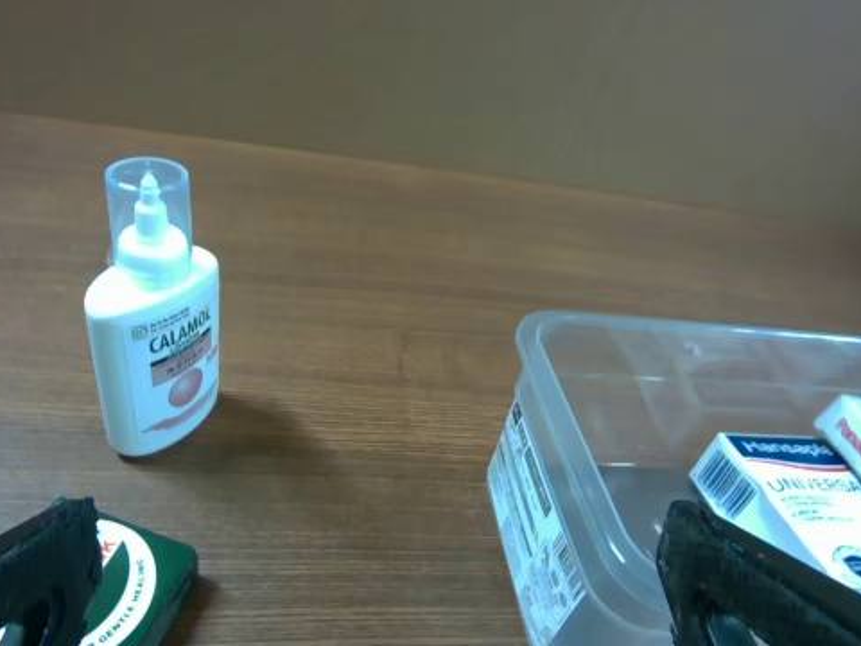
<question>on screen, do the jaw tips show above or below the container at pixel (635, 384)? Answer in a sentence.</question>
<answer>The jaw tips appear below the container at pixel (635, 384) in the photo.</answer>
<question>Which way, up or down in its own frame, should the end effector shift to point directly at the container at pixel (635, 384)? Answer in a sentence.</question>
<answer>Go down.</answer>
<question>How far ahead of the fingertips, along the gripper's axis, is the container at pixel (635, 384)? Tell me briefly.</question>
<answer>Looks like 6.9 inches.</answer>
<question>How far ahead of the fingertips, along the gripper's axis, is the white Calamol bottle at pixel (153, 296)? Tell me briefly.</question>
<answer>Looks like 5.5 inches.</answer>
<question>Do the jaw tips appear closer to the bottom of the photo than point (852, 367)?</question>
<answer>Yes.</answer>
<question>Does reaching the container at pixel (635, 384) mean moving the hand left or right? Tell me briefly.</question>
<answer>Right, that's it.</answer>
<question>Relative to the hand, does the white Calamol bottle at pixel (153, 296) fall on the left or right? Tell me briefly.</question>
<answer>Left.</answer>
